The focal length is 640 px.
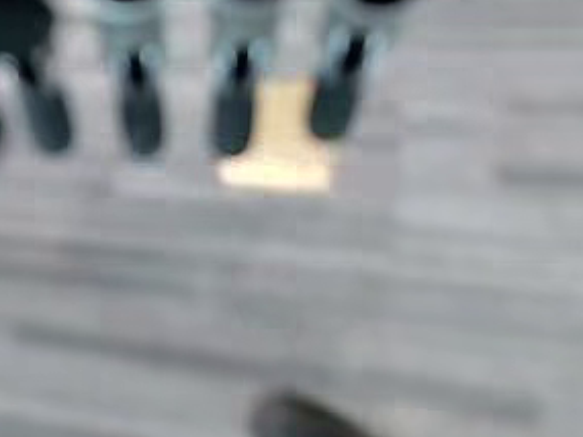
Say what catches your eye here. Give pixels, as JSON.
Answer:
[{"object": "small gold plate", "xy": [283, 146]}]

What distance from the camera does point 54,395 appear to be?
0.71 m

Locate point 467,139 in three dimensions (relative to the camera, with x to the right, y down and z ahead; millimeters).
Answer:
(171, -76, 679)

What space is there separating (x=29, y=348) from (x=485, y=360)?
504 mm

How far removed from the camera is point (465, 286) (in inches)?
25.46

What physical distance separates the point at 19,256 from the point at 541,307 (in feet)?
1.89

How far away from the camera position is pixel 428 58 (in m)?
0.71

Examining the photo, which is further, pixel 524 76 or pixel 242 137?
pixel 524 76

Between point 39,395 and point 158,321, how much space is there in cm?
17.5

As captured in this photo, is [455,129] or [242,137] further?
[455,129]

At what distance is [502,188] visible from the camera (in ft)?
2.17

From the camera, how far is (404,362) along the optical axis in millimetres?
641

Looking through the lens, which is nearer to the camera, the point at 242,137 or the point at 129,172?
the point at 242,137

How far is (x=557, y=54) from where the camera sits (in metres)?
0.68

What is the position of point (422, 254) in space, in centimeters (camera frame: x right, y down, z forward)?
(12.7, 3.7, 66.2)

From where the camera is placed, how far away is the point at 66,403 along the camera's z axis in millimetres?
710

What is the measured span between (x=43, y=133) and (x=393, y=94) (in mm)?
588

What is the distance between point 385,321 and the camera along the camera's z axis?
2.143 ft
